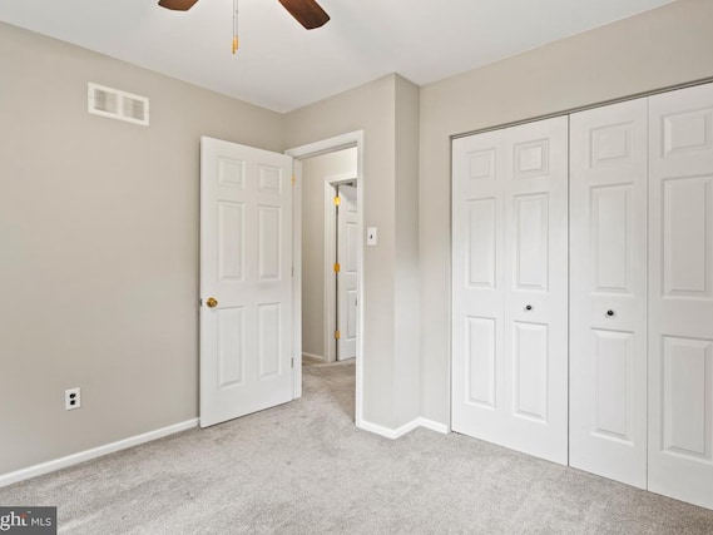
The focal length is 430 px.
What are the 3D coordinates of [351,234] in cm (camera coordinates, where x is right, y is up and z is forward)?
(-5, 38, 507)

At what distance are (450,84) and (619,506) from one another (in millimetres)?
2611

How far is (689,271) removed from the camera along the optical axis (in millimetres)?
2015

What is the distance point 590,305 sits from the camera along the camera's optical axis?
2.34 metres

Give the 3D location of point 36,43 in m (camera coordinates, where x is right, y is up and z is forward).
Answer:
(-1.75, 1.23, 2.42)

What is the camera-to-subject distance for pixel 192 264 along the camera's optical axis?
10.1ft

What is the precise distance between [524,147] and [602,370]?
135cm

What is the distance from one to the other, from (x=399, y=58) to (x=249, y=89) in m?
1.17

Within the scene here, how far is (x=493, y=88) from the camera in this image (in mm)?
2679

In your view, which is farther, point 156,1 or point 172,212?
point 172,212

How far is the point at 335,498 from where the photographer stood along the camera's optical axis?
2.14 metres

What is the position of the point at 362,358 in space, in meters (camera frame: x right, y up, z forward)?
(0.05, -0.64, 3.04)

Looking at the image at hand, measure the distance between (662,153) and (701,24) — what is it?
0.60 meters

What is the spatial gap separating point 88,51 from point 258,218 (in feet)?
4.69

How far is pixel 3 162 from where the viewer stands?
232 centimetres

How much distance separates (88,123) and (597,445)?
3.44 metres

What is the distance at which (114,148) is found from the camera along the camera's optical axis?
2.71 meters

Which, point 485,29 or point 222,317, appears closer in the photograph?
point 485,29

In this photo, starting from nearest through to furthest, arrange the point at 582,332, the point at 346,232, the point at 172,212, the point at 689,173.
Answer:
the point at 689,173 < the point at 582,332 < the point at 172,212 < the point at 346,232

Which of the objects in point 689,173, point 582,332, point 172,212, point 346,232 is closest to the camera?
point 689,173

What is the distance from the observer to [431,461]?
2510mm

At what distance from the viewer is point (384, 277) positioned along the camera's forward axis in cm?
291

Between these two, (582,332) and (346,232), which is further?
(346,232)
